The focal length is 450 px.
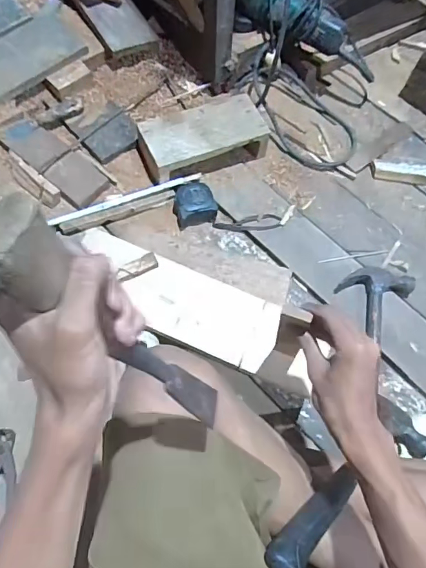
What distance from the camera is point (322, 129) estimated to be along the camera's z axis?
89.3cm

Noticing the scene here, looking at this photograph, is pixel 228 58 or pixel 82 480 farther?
pixel 228 58

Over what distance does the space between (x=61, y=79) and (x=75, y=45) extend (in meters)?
0.092

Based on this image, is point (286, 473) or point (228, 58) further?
point (228, 58)

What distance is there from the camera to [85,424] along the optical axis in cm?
26.7

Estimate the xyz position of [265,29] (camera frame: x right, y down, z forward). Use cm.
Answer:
(10.2, -49.7, 87.4)

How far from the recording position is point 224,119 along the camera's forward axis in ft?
2.671

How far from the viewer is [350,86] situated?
0.956 meters

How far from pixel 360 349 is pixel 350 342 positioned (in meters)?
0.011

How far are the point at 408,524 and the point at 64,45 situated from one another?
0.923 meters

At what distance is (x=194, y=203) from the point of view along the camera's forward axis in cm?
77.1

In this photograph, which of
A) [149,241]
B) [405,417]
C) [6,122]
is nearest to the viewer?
[405,417]

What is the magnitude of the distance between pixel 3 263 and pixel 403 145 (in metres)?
0.867

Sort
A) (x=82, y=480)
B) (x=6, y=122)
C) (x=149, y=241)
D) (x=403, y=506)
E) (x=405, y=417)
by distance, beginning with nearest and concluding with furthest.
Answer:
(x=82, y=480)
(x=403, y=506)
(x=405, y=417)
(x=149, y=241)
(x=6, y=122)

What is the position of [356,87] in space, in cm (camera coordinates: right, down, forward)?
(30.8, -42.2, 95.8)

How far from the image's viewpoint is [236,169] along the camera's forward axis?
83.9cm

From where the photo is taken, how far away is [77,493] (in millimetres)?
284

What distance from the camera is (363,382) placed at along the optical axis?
42.1 cm

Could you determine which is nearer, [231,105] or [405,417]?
[405,417]

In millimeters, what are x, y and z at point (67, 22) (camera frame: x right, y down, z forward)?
(-283, -509, 871)

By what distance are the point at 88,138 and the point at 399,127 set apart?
0.619m

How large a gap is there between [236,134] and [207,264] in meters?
0.267

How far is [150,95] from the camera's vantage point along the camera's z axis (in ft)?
2.916
